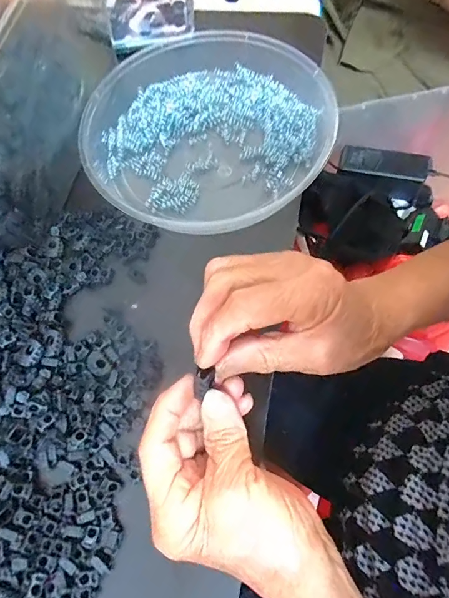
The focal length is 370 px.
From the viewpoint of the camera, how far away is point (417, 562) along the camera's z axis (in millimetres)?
250

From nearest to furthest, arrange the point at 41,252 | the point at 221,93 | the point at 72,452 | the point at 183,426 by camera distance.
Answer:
the point at 183,426 < the point at 72,452 < the point at 41,252 < the point at 221,93

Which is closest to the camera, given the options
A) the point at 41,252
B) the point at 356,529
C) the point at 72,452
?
the point at 72,452

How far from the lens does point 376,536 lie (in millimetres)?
280

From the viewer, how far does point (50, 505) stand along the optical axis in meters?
0.255

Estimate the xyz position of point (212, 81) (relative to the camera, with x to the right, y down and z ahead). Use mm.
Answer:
(-14, -233, 401)

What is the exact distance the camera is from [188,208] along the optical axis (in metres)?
0.347

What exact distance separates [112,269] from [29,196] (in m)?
0.089

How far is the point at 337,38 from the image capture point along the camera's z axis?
27.58 inches

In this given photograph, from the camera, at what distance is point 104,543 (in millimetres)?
247

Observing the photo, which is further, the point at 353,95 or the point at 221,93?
the point at 353,95

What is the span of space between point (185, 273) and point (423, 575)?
0.946ft

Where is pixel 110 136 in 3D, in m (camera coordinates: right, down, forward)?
(-0.116, -0.166, 0.378)

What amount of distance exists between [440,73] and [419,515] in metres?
0.760

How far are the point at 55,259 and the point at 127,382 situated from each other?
0.134 m

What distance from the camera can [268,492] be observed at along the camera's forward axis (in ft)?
0.591

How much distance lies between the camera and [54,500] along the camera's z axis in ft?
0.841

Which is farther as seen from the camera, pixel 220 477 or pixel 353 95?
pixel 353 95

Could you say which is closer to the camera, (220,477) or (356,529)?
(220,477)

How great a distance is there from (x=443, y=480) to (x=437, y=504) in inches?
0.64

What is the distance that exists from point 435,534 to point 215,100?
0.419 meters

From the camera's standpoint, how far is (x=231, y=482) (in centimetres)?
17.8

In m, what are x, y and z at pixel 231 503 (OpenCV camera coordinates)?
(0.003, 0.097, 0.175)
